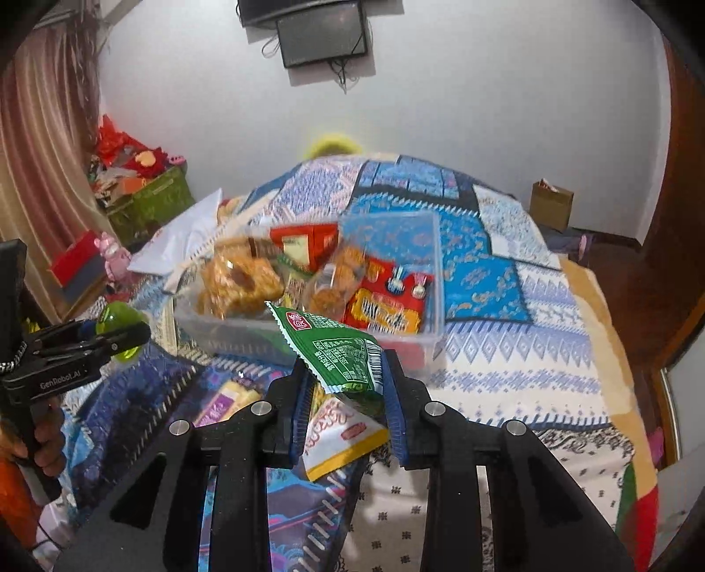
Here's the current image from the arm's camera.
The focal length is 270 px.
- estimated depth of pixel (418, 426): 7.1 centimeters
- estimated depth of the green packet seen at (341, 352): 11.1 centimeters
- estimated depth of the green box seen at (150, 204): 117.8 centimeters
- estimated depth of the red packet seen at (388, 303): 24.0 centimeters
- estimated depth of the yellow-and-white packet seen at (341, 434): 17.3 centimeters
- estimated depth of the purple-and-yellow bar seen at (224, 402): 20.6 centimeters
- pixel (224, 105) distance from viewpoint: 111.6 centimeters
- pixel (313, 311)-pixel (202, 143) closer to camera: Pixel (313, 311)
